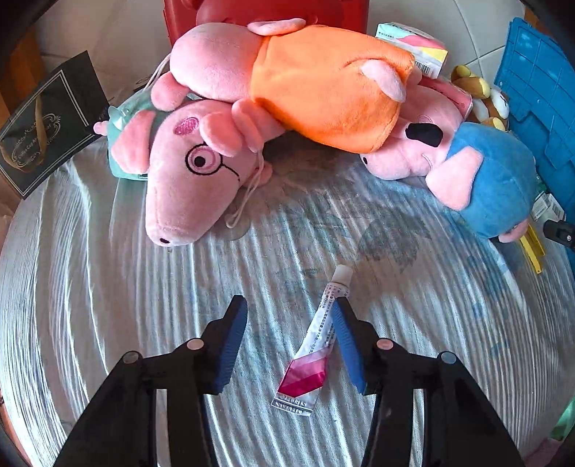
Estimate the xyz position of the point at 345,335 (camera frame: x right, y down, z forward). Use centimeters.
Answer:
(2.6, 4.5, 9.0)

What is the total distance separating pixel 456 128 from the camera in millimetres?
132

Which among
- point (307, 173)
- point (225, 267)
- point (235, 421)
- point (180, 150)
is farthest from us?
point (307, 173)

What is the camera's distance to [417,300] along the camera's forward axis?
0.439 feet

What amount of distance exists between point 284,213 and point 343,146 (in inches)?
2.68

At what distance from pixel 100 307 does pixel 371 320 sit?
8.30 inches

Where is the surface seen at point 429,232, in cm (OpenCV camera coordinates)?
(11.9, -0.2, 16.1)

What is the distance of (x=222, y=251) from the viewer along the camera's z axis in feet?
0.51

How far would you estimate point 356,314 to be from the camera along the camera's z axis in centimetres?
13.2

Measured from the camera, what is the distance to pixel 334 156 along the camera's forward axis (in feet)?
0.67

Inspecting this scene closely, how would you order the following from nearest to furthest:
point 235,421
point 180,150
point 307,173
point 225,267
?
point 235,421 < point 180,150 < point 225,267 < point 307,173

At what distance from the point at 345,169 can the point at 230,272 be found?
0.13m

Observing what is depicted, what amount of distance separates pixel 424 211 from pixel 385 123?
0.09 m

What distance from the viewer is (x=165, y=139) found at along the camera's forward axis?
0.431ft

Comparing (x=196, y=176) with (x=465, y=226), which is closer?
(x=196, y=176)

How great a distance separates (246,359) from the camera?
0.391ft

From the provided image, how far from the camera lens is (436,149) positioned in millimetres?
141

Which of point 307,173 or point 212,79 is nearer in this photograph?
point 212,79

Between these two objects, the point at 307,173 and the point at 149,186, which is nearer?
the point at 149,186

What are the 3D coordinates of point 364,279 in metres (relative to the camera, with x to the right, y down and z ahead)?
(0.052, 0.031, 0.144)

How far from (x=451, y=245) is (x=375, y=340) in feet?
0.44

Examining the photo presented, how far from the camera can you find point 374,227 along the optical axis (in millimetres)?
164

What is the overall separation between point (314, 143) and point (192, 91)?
129mm
